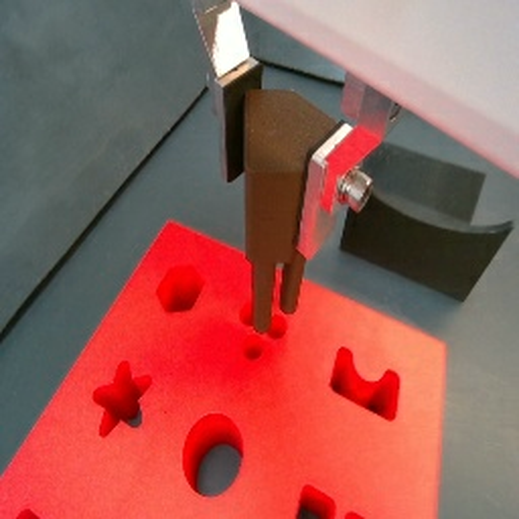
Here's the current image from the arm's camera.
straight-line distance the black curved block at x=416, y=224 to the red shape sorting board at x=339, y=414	14.5cm
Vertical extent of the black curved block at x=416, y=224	6.3cm
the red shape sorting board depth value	19.4cm
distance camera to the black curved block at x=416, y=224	26.6cm
